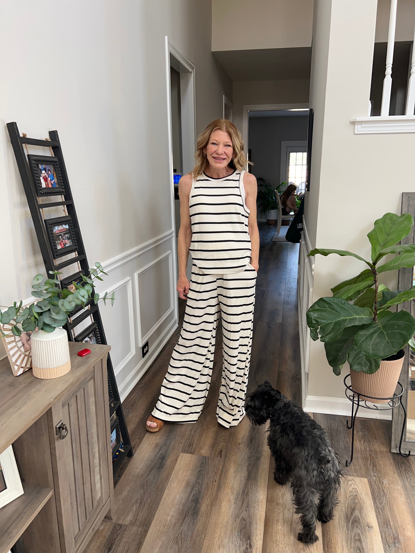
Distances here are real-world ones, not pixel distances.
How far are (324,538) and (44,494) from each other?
1.03m

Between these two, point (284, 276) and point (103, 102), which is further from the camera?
point (284, 276)

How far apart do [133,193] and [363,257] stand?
1.36 m

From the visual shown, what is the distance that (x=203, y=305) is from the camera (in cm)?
199

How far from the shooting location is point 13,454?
115cm

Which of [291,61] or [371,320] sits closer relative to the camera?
[371,320]

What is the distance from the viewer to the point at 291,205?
8.20 metres

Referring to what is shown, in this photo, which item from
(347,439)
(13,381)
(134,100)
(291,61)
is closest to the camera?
(13,381)

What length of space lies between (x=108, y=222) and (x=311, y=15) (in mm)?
3685

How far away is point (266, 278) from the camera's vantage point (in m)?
5.11

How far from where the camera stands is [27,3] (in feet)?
4.69

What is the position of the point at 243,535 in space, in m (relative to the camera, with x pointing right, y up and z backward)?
(0.13, -0.97, -1.51)

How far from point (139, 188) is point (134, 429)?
1423mm

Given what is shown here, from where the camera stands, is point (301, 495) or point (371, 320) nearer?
point (301, 495)

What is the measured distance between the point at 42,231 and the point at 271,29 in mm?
4132

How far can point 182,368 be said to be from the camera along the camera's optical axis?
2127 millimetres

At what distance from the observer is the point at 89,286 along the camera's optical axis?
1.24 metres

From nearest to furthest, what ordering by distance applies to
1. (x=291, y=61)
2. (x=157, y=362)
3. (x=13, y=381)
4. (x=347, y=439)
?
(x=13, y=381) < (x=347, y=439) < (x=157, y=362) < (x=291, y=61)

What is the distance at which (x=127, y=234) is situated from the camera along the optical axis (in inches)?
92.9

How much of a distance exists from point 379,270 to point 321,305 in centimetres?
30

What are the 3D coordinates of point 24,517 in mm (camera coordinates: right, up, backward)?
(-492, -648, -1082)

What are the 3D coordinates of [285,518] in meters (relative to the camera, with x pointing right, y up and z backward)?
(0.31, -0.95, -1.59)

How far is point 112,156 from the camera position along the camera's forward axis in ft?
7.00
